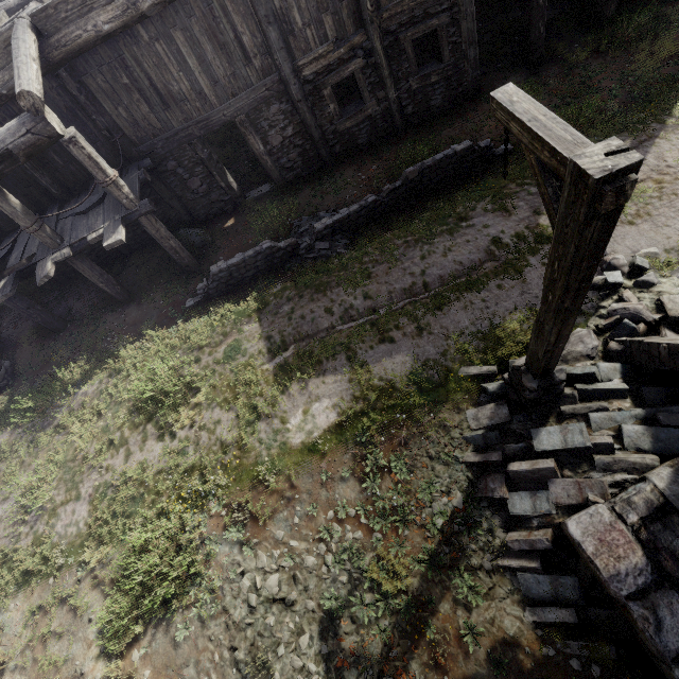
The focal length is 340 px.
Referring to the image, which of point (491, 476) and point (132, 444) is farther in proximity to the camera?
point (132, 444)

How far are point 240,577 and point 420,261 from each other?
7.38 metres

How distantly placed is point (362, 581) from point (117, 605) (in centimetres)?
431

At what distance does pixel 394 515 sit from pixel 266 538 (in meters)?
2.36

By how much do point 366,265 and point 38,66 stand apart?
7827mm

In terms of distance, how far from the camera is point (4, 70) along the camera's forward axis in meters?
7.55

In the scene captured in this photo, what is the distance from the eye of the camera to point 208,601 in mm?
5848

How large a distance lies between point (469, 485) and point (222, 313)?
7.01m

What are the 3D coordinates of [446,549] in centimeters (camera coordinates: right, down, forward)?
(166, 327, 529)

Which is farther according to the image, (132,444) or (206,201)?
(206,201)

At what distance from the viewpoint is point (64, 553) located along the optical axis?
6.98 m

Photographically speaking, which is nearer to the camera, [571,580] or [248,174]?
[571,580]

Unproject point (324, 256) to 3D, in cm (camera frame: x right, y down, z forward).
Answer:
(-41, -224, 913)

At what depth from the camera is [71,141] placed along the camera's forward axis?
7.07 metres

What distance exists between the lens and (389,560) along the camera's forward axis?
17.9ft

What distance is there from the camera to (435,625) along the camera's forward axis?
4.96m

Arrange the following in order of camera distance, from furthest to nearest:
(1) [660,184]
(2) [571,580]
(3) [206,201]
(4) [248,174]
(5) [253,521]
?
1. (4) [248,174]
2. (3) [206,201]
3. (1) [660,184]
4. (5) [253,521]
5. (2) [571,580]

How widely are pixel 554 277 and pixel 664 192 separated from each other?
669 cm

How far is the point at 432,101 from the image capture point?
414 inches

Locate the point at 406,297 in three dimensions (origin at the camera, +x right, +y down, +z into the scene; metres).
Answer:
(1.54, -0.96, 7.75)

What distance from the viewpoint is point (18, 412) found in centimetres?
891

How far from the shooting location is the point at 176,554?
21.0 feet

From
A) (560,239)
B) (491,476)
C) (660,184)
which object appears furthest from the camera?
(660,184)
